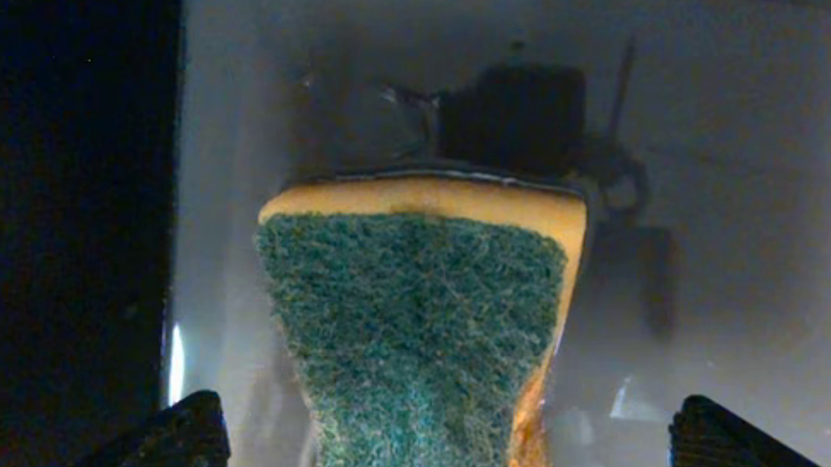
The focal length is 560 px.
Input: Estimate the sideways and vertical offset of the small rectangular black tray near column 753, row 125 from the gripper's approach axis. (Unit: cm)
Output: 5.9 to the right, 4.3 up
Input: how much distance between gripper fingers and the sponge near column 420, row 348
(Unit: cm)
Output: 1.6
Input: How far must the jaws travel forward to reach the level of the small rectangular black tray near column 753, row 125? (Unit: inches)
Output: 1.3
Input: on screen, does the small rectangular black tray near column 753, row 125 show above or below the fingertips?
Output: above
